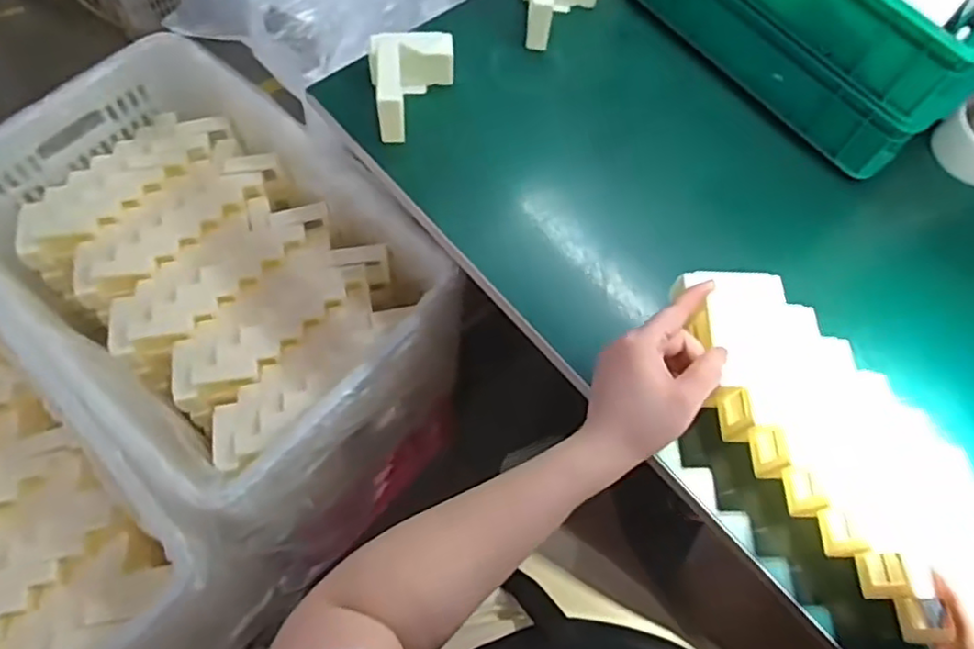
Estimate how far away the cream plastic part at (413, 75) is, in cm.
59.6
